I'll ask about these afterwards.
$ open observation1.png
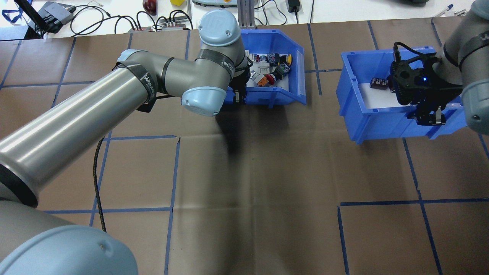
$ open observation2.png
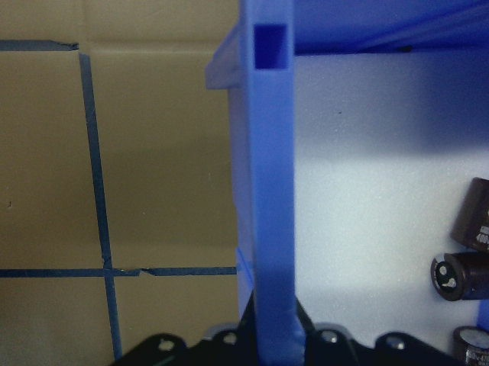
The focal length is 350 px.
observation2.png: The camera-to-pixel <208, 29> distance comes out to 335mm.
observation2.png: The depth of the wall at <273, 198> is 97mm.
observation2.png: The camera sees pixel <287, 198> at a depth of 98mm.
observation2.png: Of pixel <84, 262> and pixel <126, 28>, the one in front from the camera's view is pixel <126, 28>.
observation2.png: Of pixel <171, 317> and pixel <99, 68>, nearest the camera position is pixel <99, 68>.
